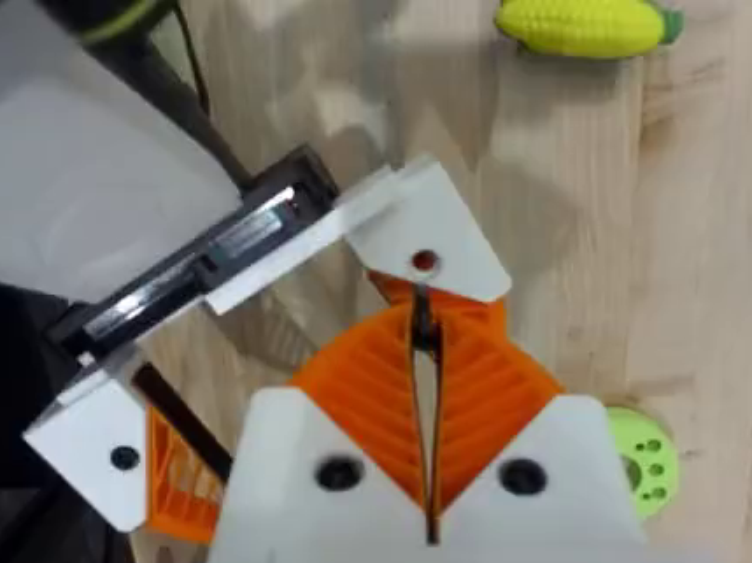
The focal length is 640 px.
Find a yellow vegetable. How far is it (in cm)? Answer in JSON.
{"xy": [605, 28], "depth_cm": 32.4}
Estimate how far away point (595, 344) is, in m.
0.420
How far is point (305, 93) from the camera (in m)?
0.370
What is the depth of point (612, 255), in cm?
40.0
